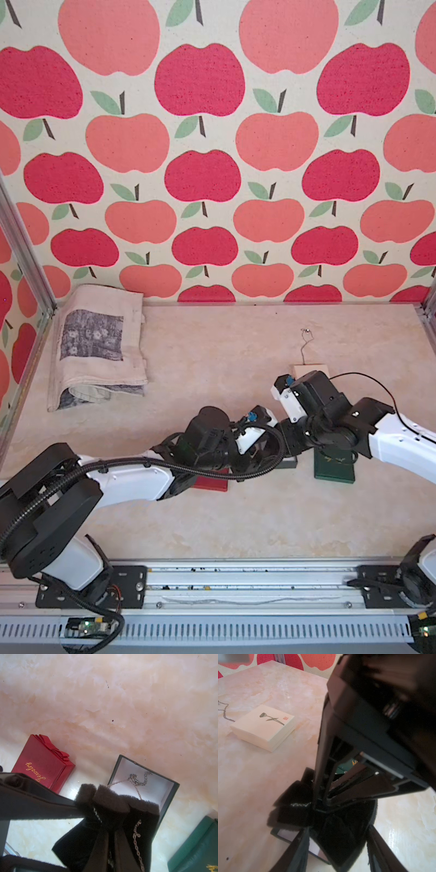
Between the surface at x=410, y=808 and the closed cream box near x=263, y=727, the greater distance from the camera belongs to the closed cream box near x=263, y=727.
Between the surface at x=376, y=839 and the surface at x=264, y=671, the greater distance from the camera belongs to the surface at x=264, y=671.
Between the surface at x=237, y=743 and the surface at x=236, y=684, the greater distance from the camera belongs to the surface at x=236, y=684.
